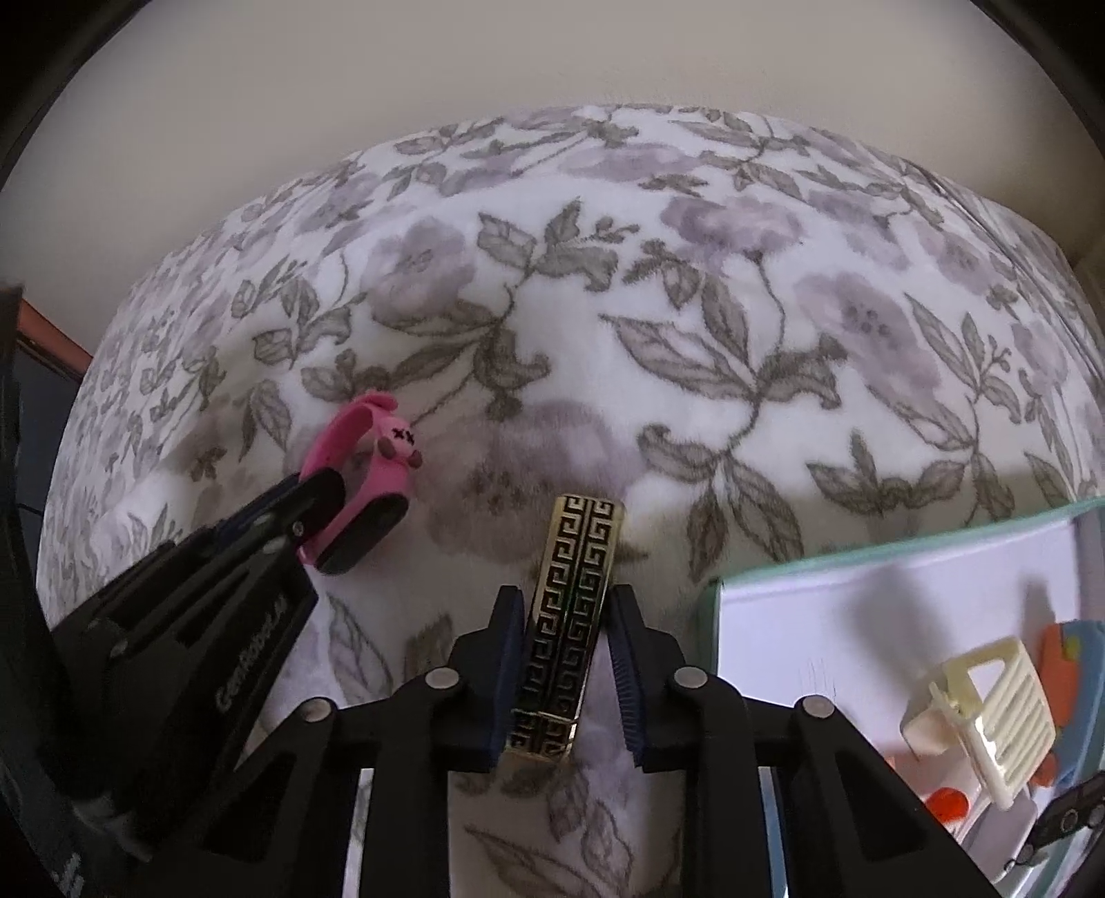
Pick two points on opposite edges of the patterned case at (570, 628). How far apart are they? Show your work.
Actual size ≈ 1.9 cm
Edges: (530, 620), (598, 635)
Apparent size = √((598 - 530)² + (635 - 620)²) = 70 px
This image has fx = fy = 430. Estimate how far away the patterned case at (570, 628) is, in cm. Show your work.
Depth = focal length × actual size / apparent size = 430 × 1.9 / 70 = 11.7 cm
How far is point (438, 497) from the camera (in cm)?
14.5
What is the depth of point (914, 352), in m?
0.128
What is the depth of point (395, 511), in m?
0.131
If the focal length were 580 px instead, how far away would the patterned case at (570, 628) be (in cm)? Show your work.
Depth = focal length × actual size / apparent size = 580 × 1.9 / 70 = 15.7 cm
